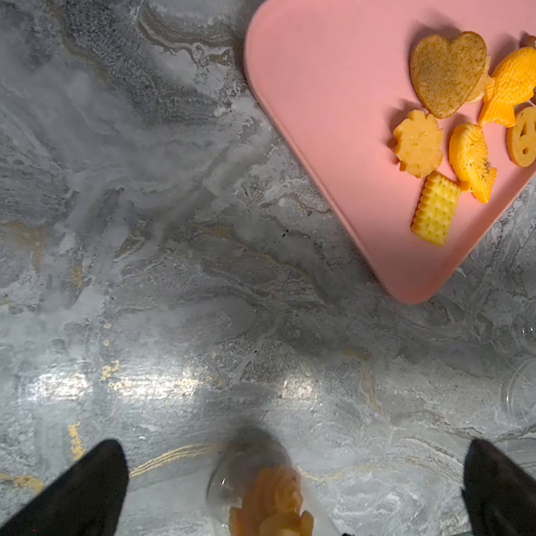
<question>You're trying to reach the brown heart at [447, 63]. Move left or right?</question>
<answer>Right.</answer>
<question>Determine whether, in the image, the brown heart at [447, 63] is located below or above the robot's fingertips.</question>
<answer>Above.</answer>
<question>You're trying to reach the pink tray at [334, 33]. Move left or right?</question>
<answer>Right.</answer>
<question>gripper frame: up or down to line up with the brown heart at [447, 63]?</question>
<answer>Up.</answer>
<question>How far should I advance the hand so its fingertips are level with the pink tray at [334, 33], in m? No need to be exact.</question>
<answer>0.20 meters.</answer>
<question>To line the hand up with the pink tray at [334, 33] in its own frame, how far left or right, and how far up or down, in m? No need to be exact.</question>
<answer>0.02 meters right, then 0.11 meters up.</answer>
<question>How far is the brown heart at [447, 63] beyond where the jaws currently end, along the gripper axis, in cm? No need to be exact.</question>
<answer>21 centimeters.</answer>
